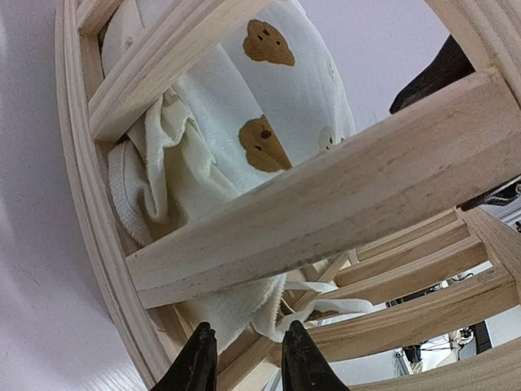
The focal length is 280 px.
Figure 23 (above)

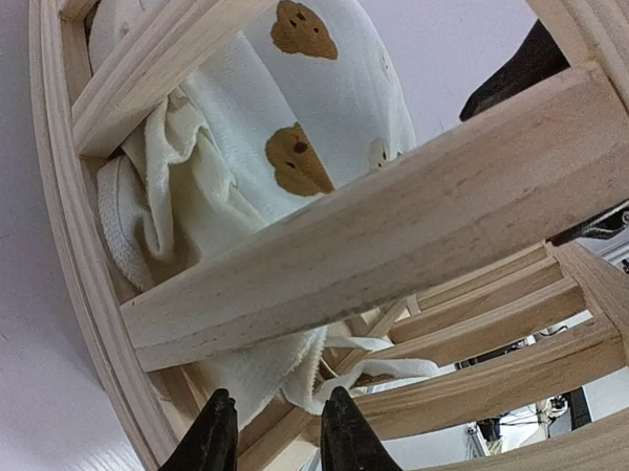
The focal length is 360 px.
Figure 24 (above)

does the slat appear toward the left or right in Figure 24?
right
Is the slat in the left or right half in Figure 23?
right
